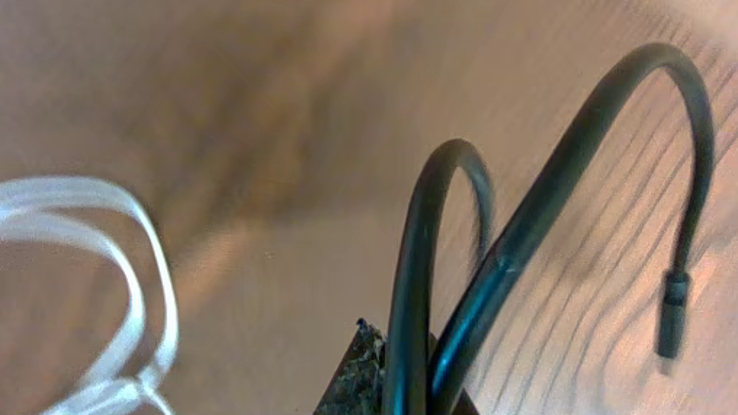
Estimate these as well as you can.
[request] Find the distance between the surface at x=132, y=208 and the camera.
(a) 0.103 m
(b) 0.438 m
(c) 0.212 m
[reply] (c) 0.212 m
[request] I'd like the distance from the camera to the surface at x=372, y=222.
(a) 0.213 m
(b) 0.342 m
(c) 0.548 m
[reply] (a) 0.213 m
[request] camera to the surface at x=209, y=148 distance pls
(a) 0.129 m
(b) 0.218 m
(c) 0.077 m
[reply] (b) 0.218 m
